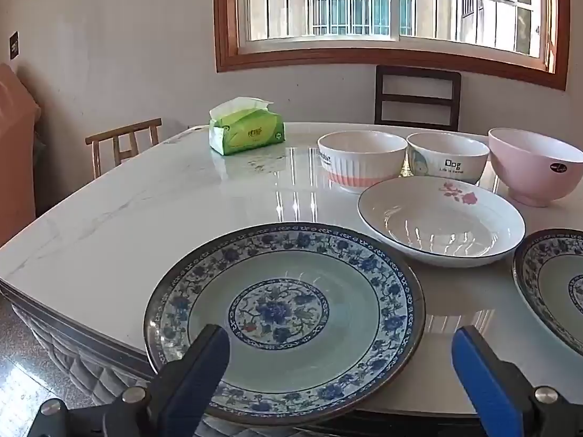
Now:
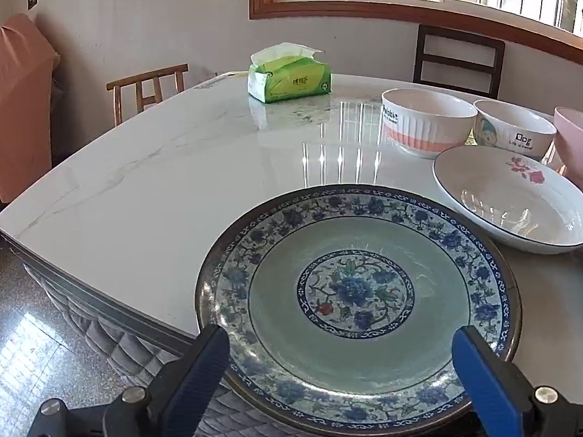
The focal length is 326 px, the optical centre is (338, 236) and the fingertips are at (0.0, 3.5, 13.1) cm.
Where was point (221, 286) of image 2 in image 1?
[167, 311]
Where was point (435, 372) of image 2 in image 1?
[339, 375]
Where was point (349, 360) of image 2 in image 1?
[265, 367]
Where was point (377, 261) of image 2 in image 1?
[299, 287]
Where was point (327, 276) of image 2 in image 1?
[255, 301]
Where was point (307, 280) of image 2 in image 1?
[238, 305]
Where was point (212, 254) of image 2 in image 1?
[160, 285]
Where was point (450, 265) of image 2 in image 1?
[365, 285]
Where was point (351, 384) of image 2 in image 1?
[263, 385]
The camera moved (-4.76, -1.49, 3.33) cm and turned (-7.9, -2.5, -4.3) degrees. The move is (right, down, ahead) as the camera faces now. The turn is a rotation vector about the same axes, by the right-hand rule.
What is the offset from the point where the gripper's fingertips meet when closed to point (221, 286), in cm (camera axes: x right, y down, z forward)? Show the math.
Match in image 1: (167, 311)
Lens distortion: too large to triangulate
Depth ≈ 18.7 cm
Right of the camera ≈ -7.1 cm
Down from the camera ≈ 3.0 cm
Offset = (right, down, depth) - fingertips = (-7.1, 3.0, 18.7) - (0.0, 3.5, 13.1) = (-7.1, -0.5, 5.6) cm
Would the fingertips close on that exact spot? no
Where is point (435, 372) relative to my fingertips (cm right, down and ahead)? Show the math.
Match in image 1: (339, 375)
Lens distortion: too large to triangulate
Depth ≈ 15.5 cm
Right of the camera ≈ 5.1 cm
Down from the camera ≈ 7.1 cm
Offset = (right, down, depth) - fingertips = (5.1, 7.1, 15.5) - (0.0, 3.5, 13.1) = (5.1, 3.6, 2.4) cm
Would the fingertips close on that exact spot? no
